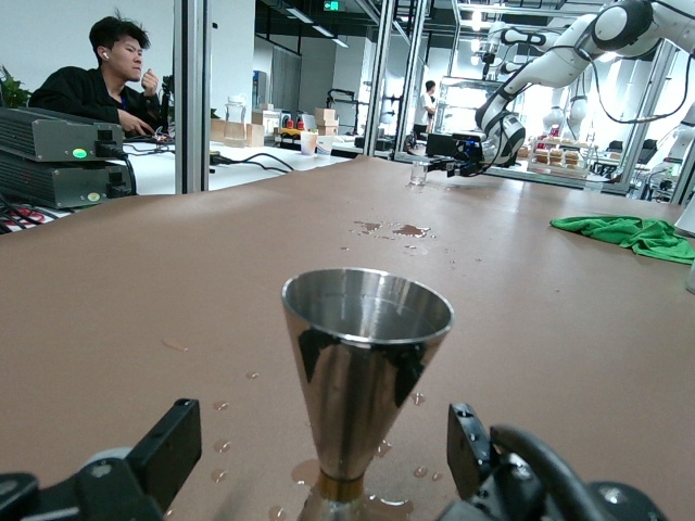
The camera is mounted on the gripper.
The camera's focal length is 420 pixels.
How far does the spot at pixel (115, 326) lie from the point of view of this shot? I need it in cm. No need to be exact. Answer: 30 cm
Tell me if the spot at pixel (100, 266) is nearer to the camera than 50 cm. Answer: Yes
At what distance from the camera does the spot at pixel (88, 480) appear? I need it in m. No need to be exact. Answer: 0.10 m
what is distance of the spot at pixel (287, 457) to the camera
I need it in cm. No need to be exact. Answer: 21 cm
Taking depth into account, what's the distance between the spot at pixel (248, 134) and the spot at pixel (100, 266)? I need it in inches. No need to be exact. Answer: 58 in
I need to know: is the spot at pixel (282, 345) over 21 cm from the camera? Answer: Yes
